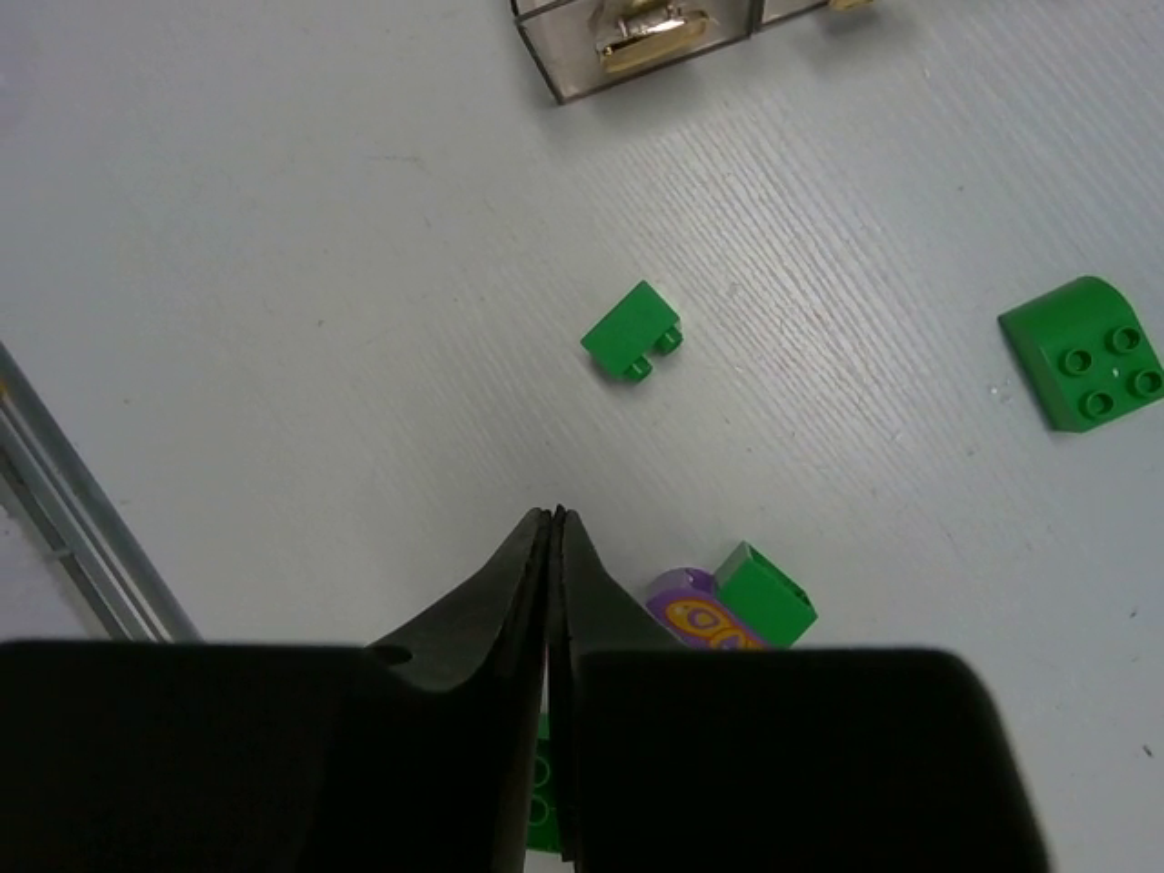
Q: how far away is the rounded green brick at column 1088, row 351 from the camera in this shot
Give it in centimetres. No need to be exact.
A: 24 cm.
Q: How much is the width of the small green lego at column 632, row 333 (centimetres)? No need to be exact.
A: 2 cm.
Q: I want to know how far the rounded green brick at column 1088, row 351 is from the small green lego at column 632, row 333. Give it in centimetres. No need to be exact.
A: 15 cm.
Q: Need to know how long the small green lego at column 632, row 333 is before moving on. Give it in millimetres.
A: 32 mm.
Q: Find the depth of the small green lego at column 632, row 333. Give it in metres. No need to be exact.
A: 0.25 m.
